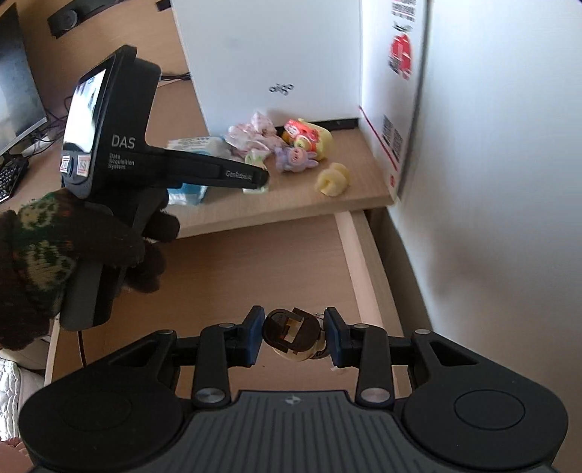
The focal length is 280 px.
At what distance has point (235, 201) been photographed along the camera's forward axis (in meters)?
0.304

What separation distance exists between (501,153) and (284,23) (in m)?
0.250

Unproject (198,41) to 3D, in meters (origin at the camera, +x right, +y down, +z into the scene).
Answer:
(-0.101, -0.212, 0.247)

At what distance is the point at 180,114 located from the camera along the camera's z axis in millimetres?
485

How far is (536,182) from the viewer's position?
0.095m

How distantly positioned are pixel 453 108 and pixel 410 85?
0.057m

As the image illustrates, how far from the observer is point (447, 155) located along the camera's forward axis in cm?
17.4

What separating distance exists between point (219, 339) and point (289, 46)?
300 millimetres

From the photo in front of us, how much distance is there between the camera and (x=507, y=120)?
105 millimetres

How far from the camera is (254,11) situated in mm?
231

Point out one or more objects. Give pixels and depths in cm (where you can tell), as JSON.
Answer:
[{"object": "open wooden drawer", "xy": [251, 263], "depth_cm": 39.5}, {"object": "knit sleeve", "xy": [33, 248]}, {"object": "small round dark-brown trinket", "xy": [291, 331], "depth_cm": 12.2}, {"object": "green toy", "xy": [256, 156], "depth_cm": 31.3}]

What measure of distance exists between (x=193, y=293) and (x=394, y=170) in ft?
0.973

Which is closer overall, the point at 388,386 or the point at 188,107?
the point at 388,386

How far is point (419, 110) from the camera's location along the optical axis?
0.642ft

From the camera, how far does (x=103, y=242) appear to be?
0.355 feet

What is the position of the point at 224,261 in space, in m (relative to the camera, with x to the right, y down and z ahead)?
(-0.095, 0.035, 0.402)

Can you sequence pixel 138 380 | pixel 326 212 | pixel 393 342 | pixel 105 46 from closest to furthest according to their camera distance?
1. pixel 138 380
2. pixel 393 342
3. pixel 326 212
4. pixel 105 46

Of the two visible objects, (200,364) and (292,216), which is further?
(292,216)
